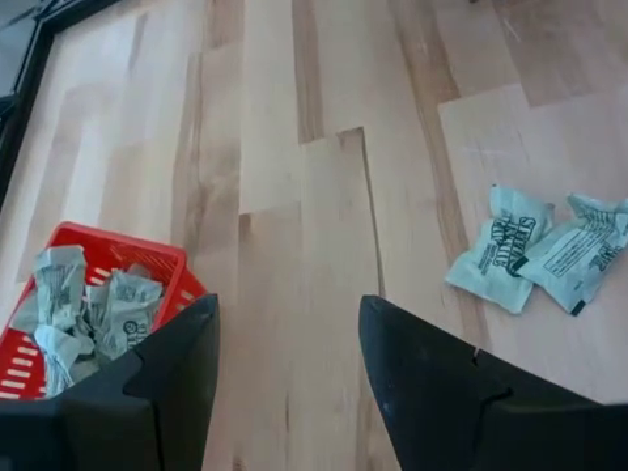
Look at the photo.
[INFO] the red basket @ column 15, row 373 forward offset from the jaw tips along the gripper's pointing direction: 117 mm
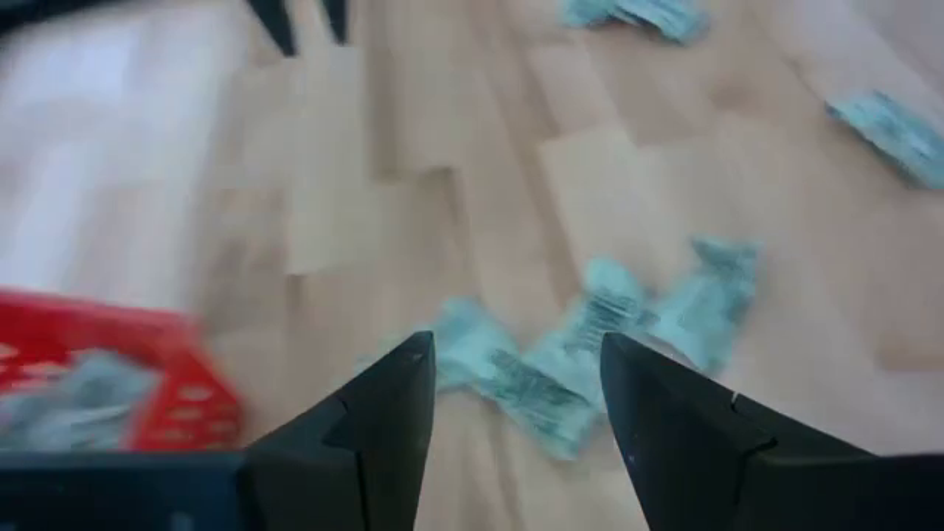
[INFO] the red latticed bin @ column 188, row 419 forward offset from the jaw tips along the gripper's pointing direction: 34 mm
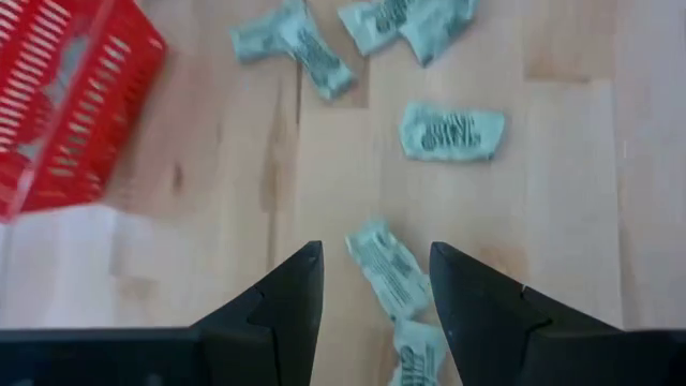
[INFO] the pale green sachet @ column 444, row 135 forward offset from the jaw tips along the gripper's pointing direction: 96 mm
